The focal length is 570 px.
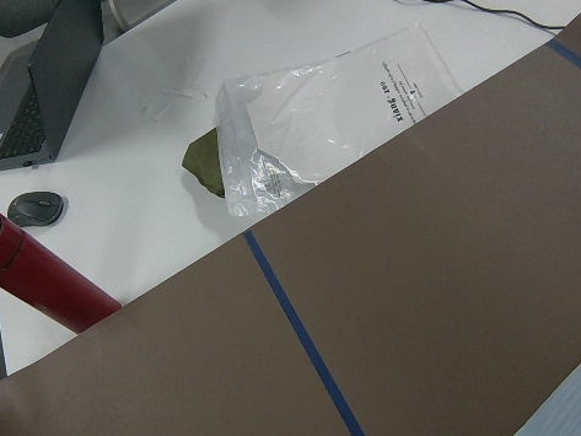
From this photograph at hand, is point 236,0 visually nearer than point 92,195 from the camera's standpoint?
No

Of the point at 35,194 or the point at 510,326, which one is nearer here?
the point at 510,326

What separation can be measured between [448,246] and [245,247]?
217 mm

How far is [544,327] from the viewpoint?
47.4 cm

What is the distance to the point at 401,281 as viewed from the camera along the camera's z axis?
541 mm

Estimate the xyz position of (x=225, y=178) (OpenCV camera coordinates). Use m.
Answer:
(-0.087, -0.052, 0.772)

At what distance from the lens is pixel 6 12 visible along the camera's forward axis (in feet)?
6.308

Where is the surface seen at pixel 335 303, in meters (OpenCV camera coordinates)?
(0.044, 0.084, 0.550)

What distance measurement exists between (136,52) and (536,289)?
2.882 feet

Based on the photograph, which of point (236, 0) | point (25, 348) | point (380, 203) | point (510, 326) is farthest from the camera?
point (236, 0)

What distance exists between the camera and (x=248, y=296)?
1.931 ft

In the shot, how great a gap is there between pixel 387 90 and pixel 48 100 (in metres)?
0.547

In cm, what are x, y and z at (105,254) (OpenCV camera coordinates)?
(-27.2, 5.4, 83.9)

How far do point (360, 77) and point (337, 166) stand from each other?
169 millimetres

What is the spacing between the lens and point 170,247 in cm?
80.6

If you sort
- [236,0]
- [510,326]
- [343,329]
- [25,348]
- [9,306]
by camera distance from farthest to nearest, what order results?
1. [236,0]
2. [9,306]
3. [25,348]
4. [343,329]
5. [510,326]

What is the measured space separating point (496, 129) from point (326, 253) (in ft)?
0.728

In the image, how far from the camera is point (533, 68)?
0.633 metres

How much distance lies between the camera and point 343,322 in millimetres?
537

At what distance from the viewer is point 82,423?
0.568 m

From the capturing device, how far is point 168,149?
3.025ft

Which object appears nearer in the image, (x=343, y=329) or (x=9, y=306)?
(x=343, y=329)

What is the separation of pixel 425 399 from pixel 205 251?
40.0cm
